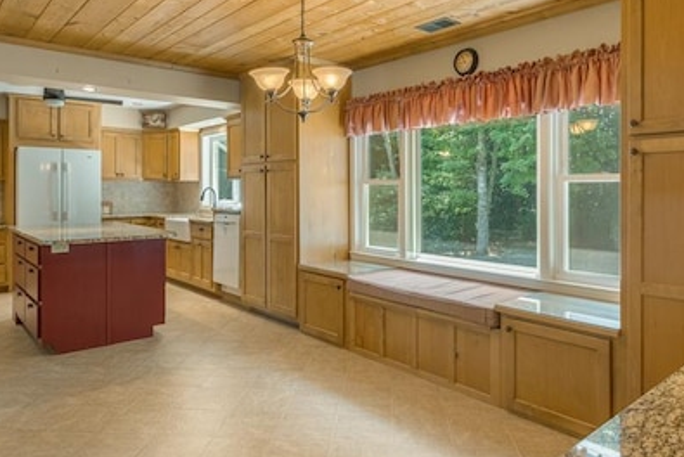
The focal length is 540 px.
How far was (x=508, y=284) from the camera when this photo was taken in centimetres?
364

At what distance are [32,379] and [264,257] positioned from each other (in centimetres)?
208

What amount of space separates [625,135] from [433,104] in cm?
173

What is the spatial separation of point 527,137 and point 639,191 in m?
1.29

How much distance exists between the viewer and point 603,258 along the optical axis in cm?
319

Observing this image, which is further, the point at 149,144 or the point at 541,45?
the point at 149,144

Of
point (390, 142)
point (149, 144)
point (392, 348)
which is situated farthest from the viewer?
point (149, 144)

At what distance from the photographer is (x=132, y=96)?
15.5 ft

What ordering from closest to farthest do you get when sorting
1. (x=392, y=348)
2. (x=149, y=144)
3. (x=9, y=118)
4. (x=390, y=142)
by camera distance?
(x=392, y=348) → (x=390, y=142) → (x=9, y=118) → (x=149, y=144)

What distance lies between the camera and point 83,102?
6.67m

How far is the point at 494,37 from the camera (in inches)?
142

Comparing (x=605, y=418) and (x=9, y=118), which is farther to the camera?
(x=9, y=118)

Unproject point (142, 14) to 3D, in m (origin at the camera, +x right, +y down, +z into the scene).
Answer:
(-1.29, -1.39, 3.42)

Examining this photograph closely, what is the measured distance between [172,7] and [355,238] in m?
2.49

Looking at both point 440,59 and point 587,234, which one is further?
point 440,59

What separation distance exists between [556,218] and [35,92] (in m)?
5.89

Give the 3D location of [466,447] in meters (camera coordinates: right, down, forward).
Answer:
(0.61, 1.06, 2.67)

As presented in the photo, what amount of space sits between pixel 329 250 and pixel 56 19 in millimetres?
2737

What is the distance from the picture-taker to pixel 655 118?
2.28 metres

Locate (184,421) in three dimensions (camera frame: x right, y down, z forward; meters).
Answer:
(-0.85, 1.03, 2.99)

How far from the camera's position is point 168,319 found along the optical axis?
17.1 feet

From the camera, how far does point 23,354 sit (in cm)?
417

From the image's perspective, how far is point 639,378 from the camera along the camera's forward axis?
2.43 metres
